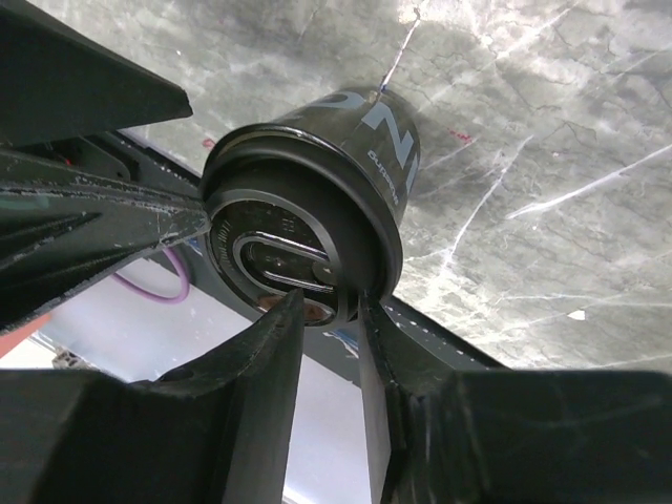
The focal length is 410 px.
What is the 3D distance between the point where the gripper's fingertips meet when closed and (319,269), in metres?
0.013

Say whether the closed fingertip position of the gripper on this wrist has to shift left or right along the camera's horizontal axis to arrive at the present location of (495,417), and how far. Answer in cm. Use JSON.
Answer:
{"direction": "right", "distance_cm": 1.7}

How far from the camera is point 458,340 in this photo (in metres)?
0.312

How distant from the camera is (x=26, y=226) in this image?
0.378ft

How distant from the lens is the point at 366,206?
0.141m

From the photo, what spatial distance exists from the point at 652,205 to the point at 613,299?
6.4 centimetres

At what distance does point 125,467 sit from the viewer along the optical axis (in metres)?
0.039

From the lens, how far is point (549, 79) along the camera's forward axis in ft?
0.609

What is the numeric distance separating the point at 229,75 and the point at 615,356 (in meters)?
0.301

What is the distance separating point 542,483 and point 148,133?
1.108ft

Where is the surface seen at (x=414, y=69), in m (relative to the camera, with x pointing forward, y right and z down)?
(0.206, 0.035, -0.090)

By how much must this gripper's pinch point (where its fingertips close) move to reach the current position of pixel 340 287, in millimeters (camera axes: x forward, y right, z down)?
(-1, 4, -5)

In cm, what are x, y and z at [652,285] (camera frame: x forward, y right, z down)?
(22.4, 17.0, 1.9)

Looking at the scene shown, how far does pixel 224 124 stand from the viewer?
27.4 cm

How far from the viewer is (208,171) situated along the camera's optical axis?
15.9cm

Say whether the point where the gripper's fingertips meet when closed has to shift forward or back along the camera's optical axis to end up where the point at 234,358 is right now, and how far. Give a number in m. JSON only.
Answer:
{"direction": "back", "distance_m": 0.064}

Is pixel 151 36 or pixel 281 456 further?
pixel 151 36

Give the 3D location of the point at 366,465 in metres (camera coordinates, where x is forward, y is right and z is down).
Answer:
(0.494, 0.028, 0.260)

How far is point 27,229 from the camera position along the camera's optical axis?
0.381ft

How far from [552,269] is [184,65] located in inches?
10.18

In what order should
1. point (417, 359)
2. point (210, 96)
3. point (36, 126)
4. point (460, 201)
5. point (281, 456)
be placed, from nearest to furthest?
point (417, 359), point (281, 456), point (36, 126), point (460, 201), point (210, 96)

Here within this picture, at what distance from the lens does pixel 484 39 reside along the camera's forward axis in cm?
18.6

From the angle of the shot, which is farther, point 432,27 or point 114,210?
point 432,27

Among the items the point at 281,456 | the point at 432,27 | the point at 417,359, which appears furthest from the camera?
the point at 432,27

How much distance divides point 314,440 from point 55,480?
527 mm

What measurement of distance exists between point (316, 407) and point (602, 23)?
0.414 metres

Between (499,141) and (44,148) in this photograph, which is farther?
(44,148)
